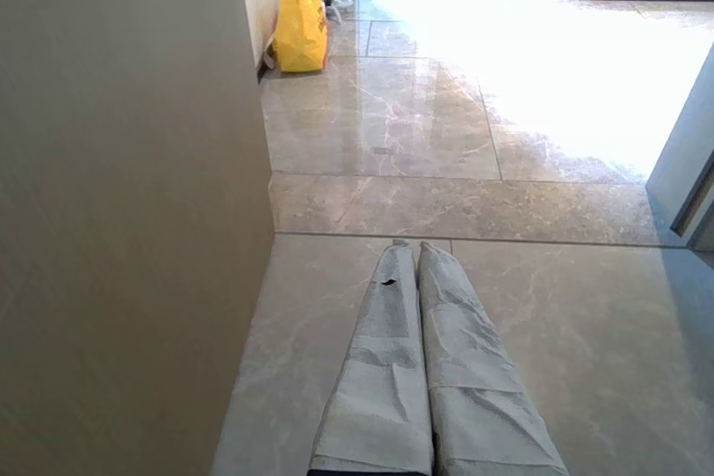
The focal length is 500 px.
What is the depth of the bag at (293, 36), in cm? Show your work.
True size: about 17.8 cm
Edges: (275, 36), (326, 36)
Size in the image = 326 - 275 = 51 px
Distance = focal length * true size / size in the image = 500 * 17.8 / 51 = 174.5 cm
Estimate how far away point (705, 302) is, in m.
1.010
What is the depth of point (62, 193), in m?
0.395
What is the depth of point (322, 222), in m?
1.186
